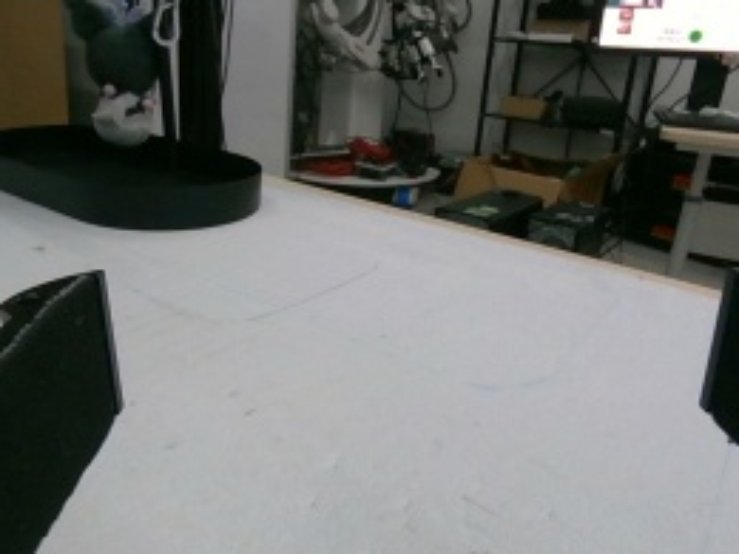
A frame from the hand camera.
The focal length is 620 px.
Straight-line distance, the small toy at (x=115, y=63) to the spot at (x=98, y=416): 0.507 m.
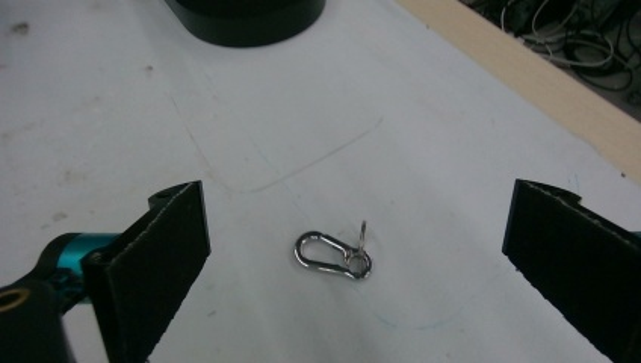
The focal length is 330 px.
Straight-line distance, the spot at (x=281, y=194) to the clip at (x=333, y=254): 0.055 m.
